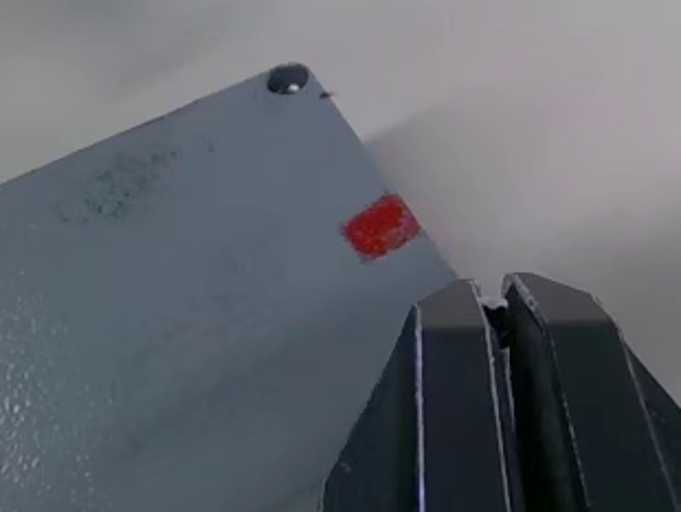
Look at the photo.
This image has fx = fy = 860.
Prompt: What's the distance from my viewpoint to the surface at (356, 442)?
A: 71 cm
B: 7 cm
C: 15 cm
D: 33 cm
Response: B

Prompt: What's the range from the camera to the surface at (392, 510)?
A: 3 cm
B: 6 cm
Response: B

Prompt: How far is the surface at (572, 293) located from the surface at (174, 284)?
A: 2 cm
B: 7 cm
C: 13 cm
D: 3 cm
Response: B

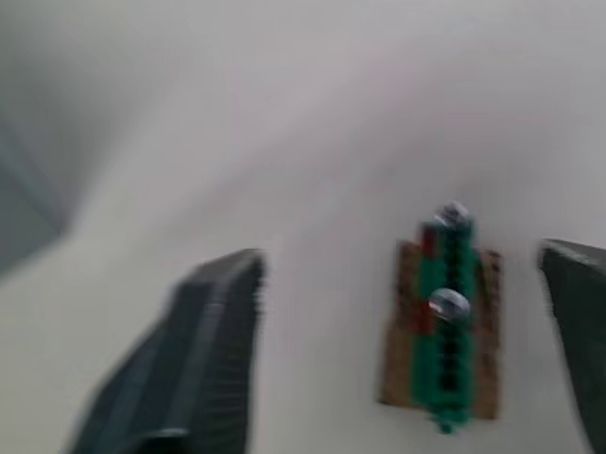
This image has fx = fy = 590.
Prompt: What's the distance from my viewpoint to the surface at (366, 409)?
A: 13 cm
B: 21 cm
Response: A

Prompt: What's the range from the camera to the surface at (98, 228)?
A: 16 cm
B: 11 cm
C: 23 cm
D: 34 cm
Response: A

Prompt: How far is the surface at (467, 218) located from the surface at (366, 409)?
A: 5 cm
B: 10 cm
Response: A

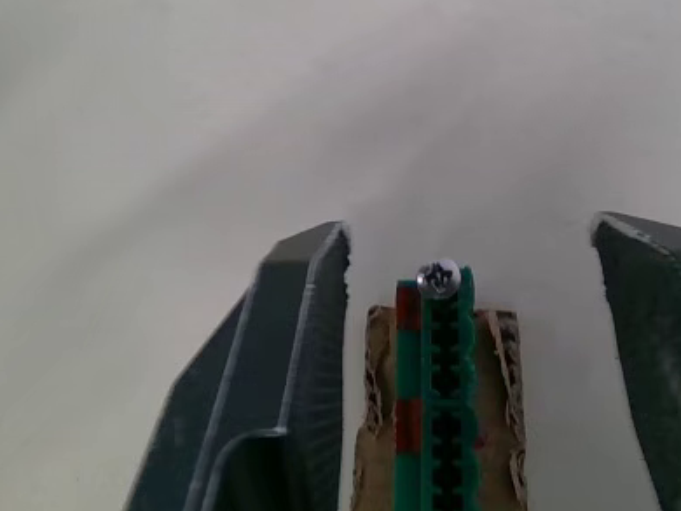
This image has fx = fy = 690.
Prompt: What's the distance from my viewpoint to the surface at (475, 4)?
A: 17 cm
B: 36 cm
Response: A

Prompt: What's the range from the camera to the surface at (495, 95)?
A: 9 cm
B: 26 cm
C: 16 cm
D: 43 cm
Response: C

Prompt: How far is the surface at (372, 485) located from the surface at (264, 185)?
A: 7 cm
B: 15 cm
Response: A

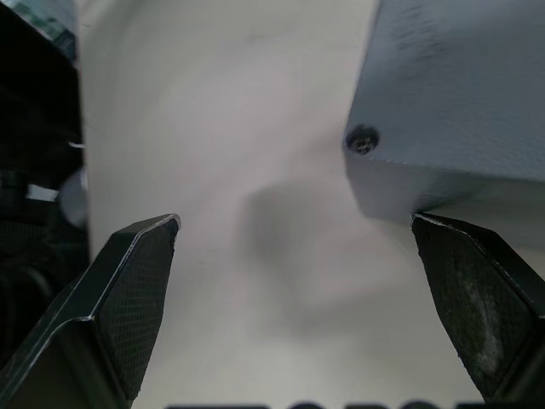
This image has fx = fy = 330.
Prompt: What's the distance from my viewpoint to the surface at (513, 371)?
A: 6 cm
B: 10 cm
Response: A

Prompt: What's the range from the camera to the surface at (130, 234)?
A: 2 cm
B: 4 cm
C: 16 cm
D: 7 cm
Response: D

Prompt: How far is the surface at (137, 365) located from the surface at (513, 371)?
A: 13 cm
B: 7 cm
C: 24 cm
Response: B

